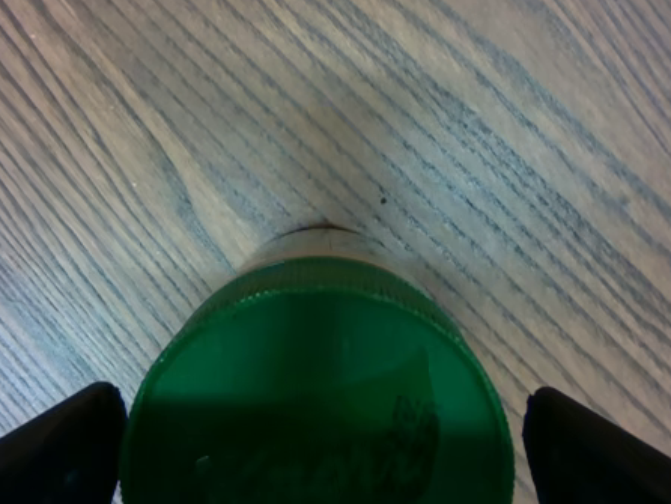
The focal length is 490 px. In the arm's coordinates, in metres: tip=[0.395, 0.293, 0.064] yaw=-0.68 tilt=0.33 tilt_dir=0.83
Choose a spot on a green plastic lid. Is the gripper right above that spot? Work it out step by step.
Green plastic lid: pixel (318, 399)
Going straight down, the gripper lands at: (327, 410)
Error right in the image ≈ -0.002 m
Error up in the image ≈ 0.009 m
Image right, in the arm's axes = (cos(yaw), sin(yaw)) = (cos(-0.68), sin(-0.68)) = (0.778, -0.629)
Image up, in the arm's axes = (-sin(yaw), cos(yaw)) = (0.629, 0.778)
Move = error right × image right + error up × image up = -0.002 × (0.778, -0.629) + 0.009 × (0.629, 0.778) = (0.004, 0.008) m
Target = tip + move = (0.395, 0.293) + (0.004, 0.008) = (0.399, 0.301) m
Length of the move = √(0.004² + 0.008²) = 0.009 m
Lined up (within 0.02 m)? 0.009 < 0.02, so yes
